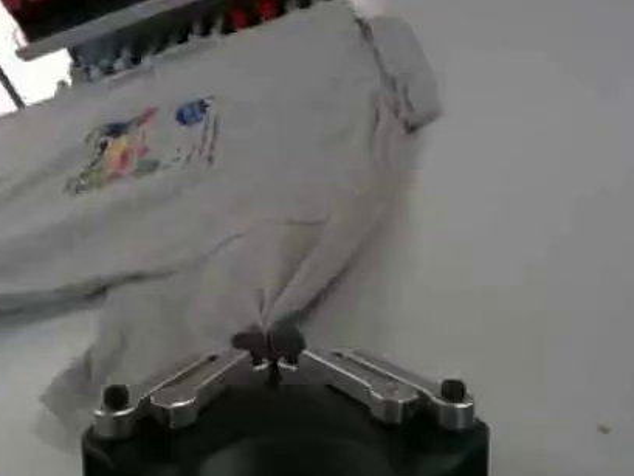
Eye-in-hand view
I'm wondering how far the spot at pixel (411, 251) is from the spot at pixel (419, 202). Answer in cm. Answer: 4.2 centimetres.
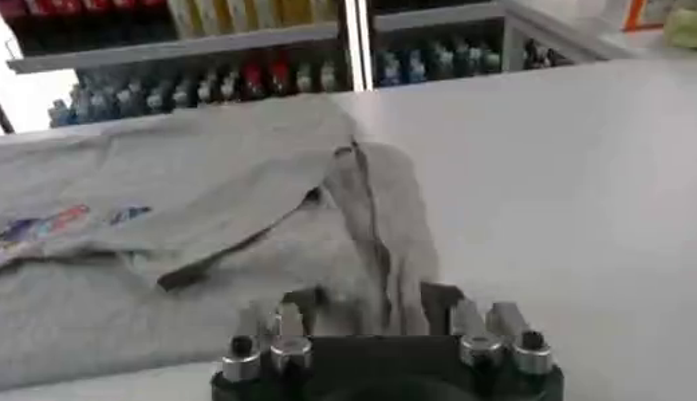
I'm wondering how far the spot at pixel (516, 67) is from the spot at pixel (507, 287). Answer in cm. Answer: 96.7 centimetres.
